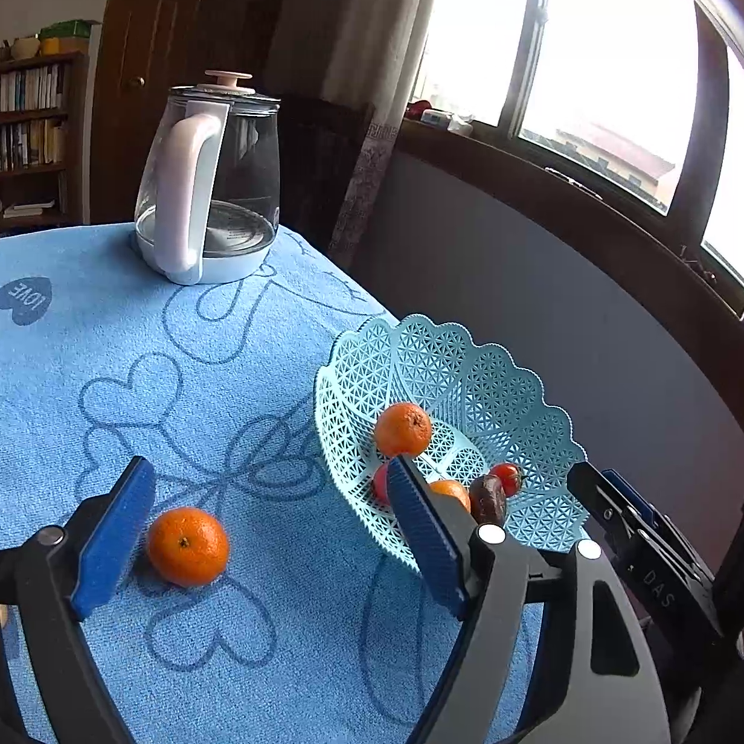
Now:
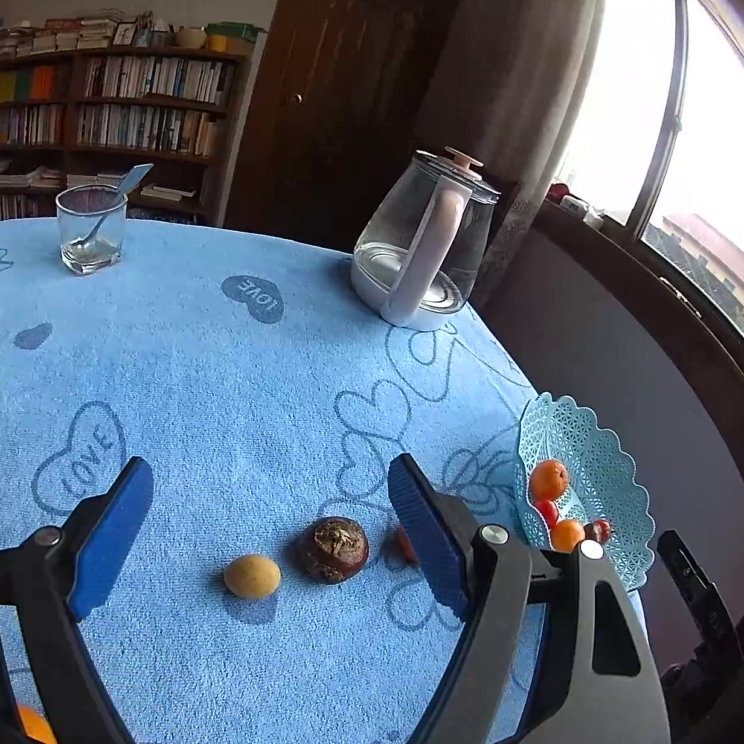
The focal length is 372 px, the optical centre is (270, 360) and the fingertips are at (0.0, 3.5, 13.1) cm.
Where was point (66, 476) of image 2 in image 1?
out of view
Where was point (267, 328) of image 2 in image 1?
[24, 330]
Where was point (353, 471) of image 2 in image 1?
[96, 475]
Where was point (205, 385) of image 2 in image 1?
out of view
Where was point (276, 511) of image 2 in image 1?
[10, 536]
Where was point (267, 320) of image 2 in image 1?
[28, 321]
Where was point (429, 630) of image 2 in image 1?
[215, 668]
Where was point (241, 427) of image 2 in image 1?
out of view
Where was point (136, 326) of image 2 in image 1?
out of view
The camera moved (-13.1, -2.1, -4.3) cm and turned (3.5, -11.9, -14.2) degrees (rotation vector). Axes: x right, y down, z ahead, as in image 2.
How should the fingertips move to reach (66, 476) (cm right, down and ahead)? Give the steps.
Match in image 1: out of view, so can't triangulate
Estimated depth: about 18.9 cm
Right of the camera: about -12.1 cm
Down from the camera: about 6.9 cm
Offset = (right, down, depth) - fingertips = (-12.1, 6.9, 18.9) - (0.0, 3.5, 13.1) = (-12.1, 3.4, 5.8) cm
Between the fingers? no
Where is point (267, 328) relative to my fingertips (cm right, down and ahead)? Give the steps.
Match in image 1: (24, 330)
Lens distortion: too large to triangulate
Estimated depth: about 33.6 cm
Right of the camera = (x - centre x) * depth / focal length = (267 - 270) * 33.6 / 372 = -0.3 cm
Down from the camera = (y - centre y) * depth / focal length = (328 - 360) * 33.6 / 372 = -2.9 cm
Offset = (right, down, depth) - fingertips = (-0.3, -2.9, 33.6) - (0.0, 3.5, 13.1) = (-0.3, -6.4, 20.5) cm
Between the fingers? no
